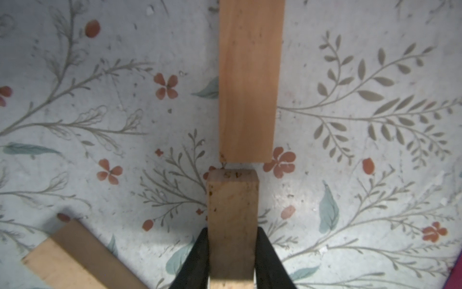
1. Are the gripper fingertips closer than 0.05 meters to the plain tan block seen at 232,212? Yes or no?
Yes.
